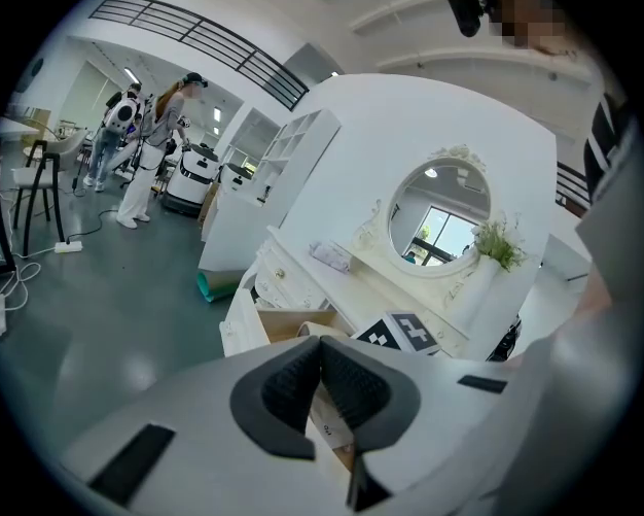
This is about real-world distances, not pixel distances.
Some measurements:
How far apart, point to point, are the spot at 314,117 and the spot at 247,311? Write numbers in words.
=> One thousand seven hundred forty-one millimetres.
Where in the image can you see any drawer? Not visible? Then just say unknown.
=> 283,322
